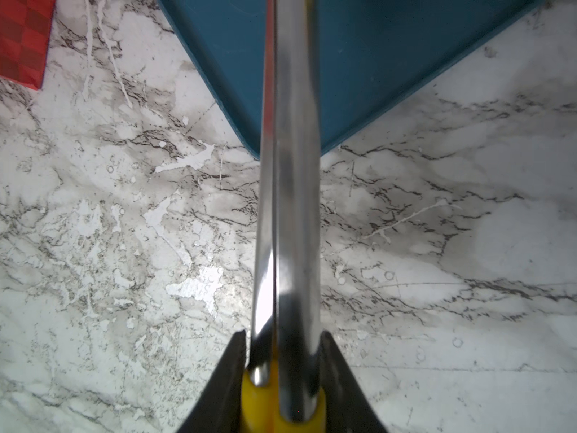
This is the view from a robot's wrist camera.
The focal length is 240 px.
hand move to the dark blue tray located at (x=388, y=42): Right 58 millimetres; up 105 millimetres; forward 98 millimetres.
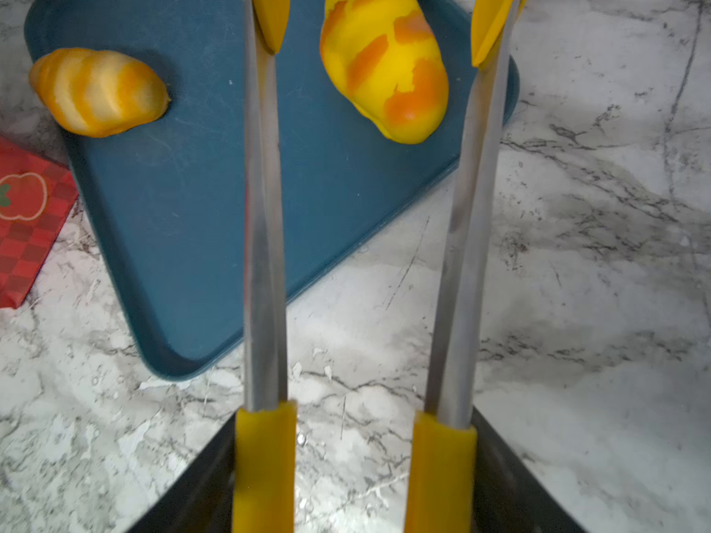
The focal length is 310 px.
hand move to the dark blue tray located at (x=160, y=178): Left 144 millimetres; up 30 millimetres; forward 157 millimetres.
